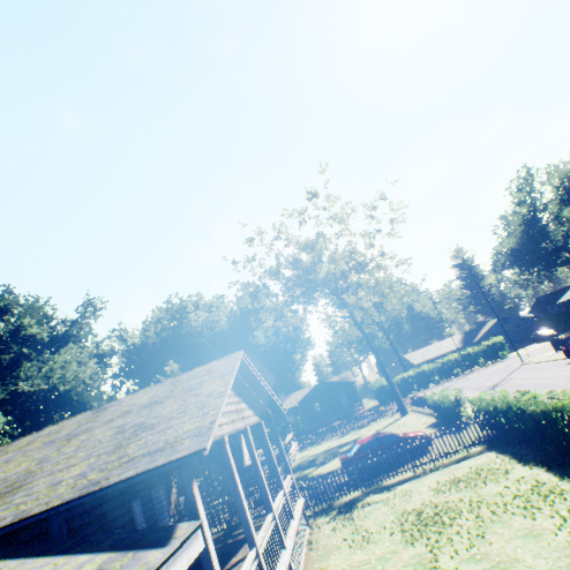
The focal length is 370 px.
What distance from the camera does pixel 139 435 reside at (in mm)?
7570

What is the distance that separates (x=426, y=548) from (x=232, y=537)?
7278mm

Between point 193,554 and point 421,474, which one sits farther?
point 421,474

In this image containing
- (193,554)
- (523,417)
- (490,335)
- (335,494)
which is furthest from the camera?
(490,335)

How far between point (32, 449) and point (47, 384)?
101 ft

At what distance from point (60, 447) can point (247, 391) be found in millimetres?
5919

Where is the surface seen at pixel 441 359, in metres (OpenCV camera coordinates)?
(22.88, 11.13, 54.64)

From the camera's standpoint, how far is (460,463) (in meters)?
15.4

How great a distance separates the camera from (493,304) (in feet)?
266

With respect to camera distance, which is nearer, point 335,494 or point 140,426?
point 140,426

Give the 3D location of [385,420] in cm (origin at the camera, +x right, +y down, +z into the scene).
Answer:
(999, 1363, 3678)

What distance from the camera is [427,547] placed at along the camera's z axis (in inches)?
383

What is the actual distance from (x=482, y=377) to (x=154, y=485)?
3769 centimetres

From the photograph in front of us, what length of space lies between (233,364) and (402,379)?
48886 millimetres

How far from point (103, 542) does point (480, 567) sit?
25.8ft

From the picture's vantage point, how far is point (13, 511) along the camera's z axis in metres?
6.21

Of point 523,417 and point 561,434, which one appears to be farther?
point 523,417

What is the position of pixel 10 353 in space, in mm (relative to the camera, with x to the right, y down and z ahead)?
(-31520, 8013, 41493)

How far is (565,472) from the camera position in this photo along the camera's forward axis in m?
11.0

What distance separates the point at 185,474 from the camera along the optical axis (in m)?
6.28

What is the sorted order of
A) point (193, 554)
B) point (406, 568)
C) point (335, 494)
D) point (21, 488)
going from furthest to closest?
point (335, 494)
point (406, 568)
point (21, 488)
point (193, 554)

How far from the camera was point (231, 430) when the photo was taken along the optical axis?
9.48 meters

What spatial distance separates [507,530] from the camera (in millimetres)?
9136
